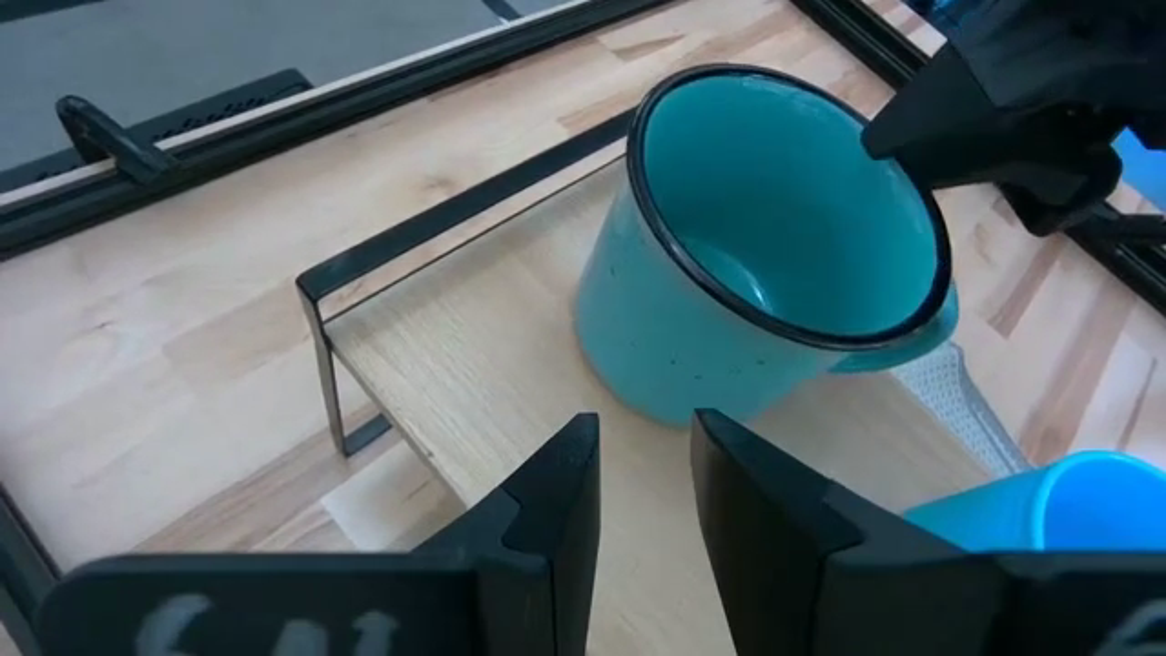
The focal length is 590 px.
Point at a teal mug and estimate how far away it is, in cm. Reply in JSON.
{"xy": [767, 281], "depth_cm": 24.3}
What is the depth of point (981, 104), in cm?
18.2
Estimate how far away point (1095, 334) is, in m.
0.589
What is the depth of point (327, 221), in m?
0.408
